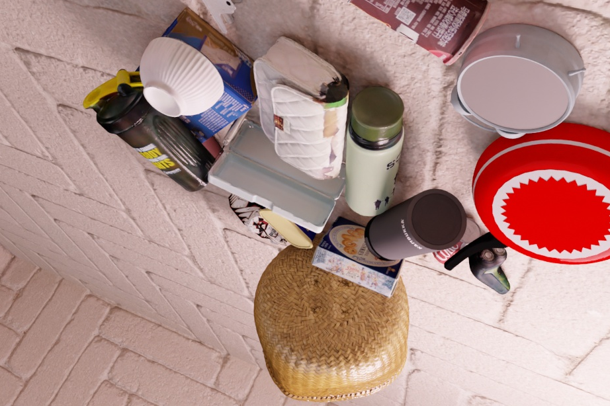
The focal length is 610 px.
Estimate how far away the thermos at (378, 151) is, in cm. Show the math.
Opposite edges: (379, 85), (368, 216)
Actual size across the line of sight ≈ 18.5 cm
Apparent size = √((379 - 368)² + (216 - 85)²) = 131 px
Depth = focal length · actual size / apparent size = 610 · 18.5 / 131 = 86.1 cm
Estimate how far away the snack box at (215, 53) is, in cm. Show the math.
Opposite edges: (166, 28), (242, 115)
Actual size across the line of sight ≈ 17.3 cm
Apparent size = √((242 - 166)² + (115 - 28)²) = 116 px
Depth = focal length · actual size / apparent size = 610 · 17.3 / 116 = 91.0 cm
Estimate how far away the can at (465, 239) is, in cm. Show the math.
Opposite edges: (438, 261), (476, 223)
Actual size across the line of sight ≈ 8.6 cm
Apparent size = √((476 - 438)² + (261 - 223)²) = 54 px
Depth = focal length · actual size / apparent size = 610 · 8.6 / 54 = 97.1 cm
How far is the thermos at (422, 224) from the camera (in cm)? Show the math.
Opposite edges: (366, 243), (464, 210)
Actual size across the line of sight ≈ 15.7 cm
Apparent size = √((464 - 366)² + (243 - 210)²) = 103 px
Depth = focal length · actual size / apparent size = 610 · 15.7 / 103 = 93.0 cm
